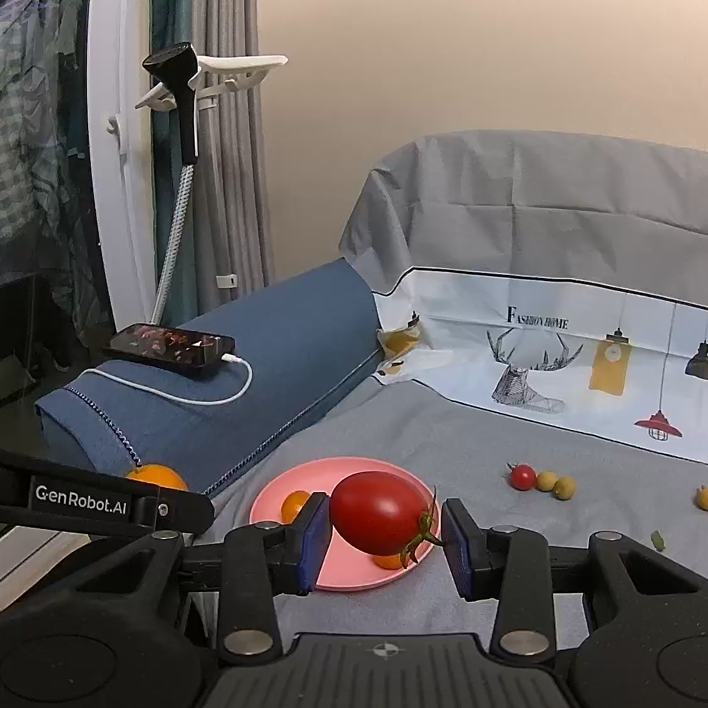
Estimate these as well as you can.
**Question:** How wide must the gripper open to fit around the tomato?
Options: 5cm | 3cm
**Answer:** 3cm

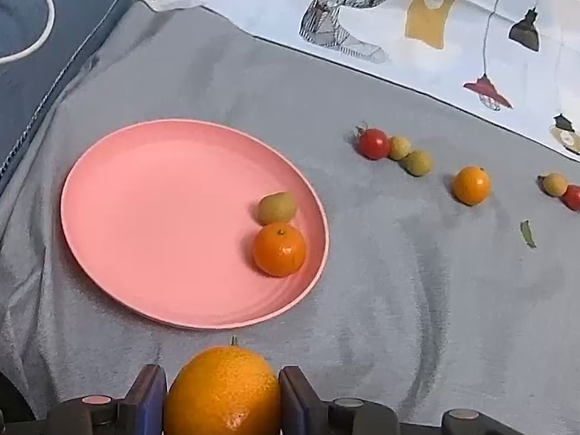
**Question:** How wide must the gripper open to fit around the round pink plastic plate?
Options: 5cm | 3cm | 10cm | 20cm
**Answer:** 20cm

